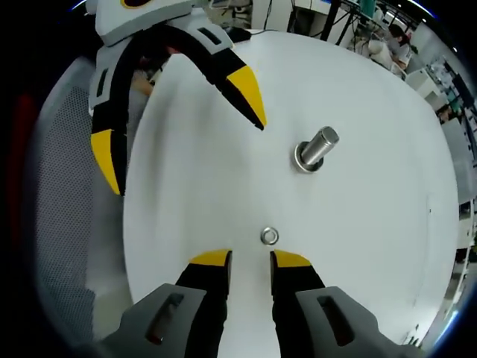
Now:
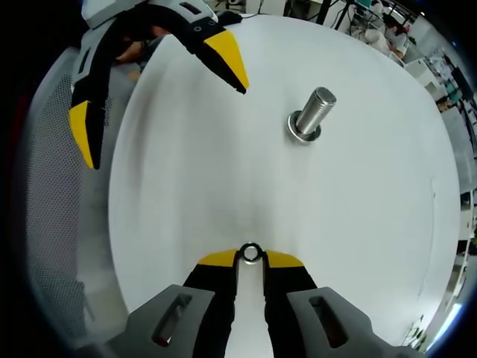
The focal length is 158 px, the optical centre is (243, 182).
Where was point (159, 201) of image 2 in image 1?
[175, 218]
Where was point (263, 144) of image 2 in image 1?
[271, 171]
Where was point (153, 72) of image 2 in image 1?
[165, 89]
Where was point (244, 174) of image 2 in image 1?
[252, 198]
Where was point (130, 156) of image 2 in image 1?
[146, 173]
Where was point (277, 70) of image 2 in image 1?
[286, 95]
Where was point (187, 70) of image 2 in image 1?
[200, 90]
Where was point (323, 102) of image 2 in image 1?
[327, 142]
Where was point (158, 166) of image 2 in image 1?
[174, 186]
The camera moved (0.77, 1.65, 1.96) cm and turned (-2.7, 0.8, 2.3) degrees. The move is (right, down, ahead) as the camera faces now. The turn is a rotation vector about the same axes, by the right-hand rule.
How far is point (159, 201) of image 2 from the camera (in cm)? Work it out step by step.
Match in image 1: (175, 218)
Lens distortion: too large to triangulate
Depth ≈ 14.5 cm
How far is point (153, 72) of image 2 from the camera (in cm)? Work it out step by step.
Match in image 1: (165, 89)
Lens distortion: too large to triangulate
Depth ≈ 18.0 cm
